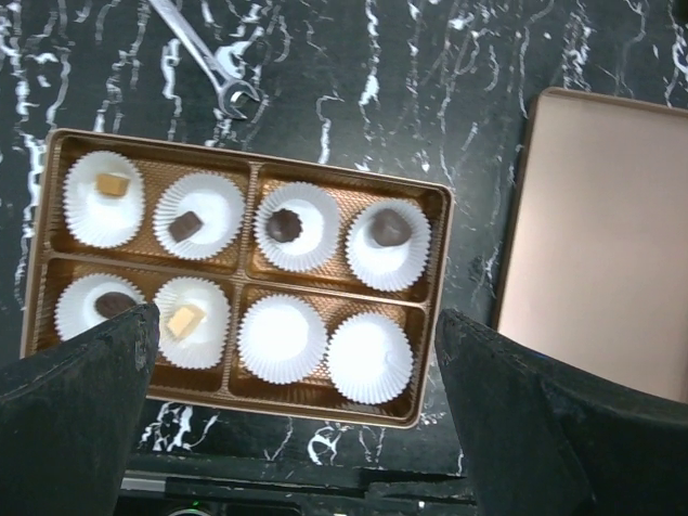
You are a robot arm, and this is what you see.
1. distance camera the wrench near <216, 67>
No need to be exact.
~403 millimeters
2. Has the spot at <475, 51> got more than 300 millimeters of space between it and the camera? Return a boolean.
True
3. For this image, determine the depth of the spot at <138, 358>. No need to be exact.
~127 millimeters
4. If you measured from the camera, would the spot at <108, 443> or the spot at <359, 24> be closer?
The spot at <108, 443>
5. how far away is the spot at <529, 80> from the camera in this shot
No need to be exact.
~440 millimeters
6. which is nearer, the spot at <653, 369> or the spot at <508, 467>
The spot at <508, 467>
